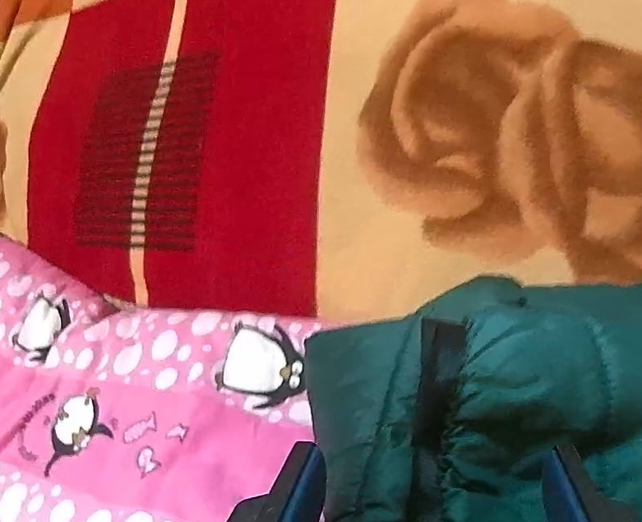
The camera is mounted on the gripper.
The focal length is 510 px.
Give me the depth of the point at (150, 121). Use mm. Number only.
343

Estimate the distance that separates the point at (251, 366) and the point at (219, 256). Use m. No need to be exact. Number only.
0.08

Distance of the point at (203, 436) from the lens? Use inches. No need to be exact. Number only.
9

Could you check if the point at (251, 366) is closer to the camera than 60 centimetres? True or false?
True

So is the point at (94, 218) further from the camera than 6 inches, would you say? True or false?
True

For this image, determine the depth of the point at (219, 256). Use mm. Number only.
319

